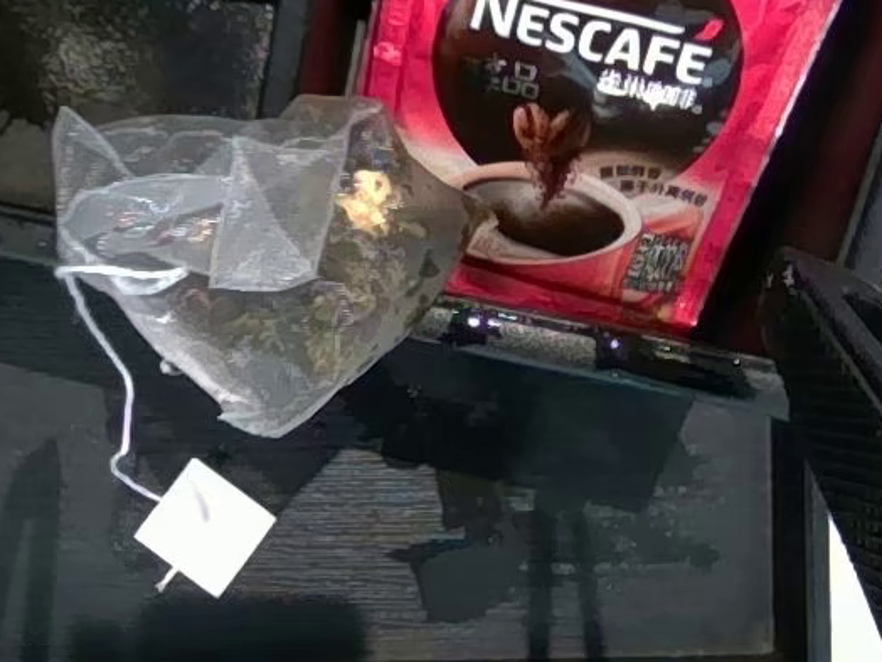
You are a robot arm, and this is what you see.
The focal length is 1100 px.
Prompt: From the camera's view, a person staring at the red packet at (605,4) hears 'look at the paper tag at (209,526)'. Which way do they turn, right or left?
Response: Left

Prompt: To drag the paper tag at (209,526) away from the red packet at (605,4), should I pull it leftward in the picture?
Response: Yes

